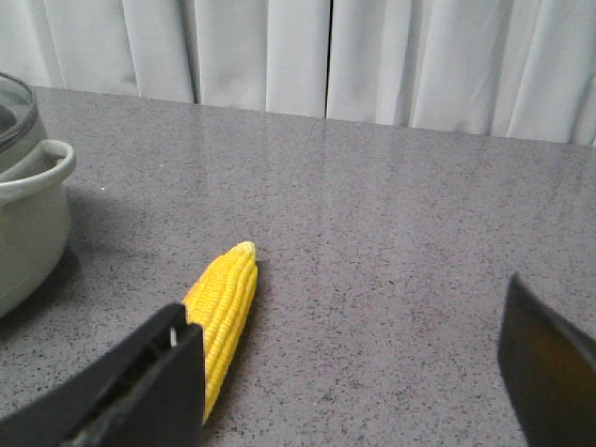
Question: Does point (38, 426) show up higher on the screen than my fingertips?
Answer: No.

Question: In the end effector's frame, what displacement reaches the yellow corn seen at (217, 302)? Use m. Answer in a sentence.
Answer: Move the gripper 0.089 m left, 0.129 m down and 0.219 m forward.

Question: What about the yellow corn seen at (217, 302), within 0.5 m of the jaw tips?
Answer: yes

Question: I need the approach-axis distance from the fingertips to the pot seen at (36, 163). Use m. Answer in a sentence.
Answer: The forward offset of the pot seen at (36, 163) from the gripper's fingertips along the gripper's axis is 0.261 m.

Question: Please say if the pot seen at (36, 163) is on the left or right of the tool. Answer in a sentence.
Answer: Horizontally, the pot seen at (36, 163) is offset from the gripper to the left.

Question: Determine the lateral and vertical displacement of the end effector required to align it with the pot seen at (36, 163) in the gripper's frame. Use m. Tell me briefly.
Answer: Shift 0.219 m left and 0.041 m down.

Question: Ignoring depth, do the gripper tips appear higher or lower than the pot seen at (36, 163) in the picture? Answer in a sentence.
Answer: In the picture, the gripper tips appear lower than the pot seen at (36, 163).

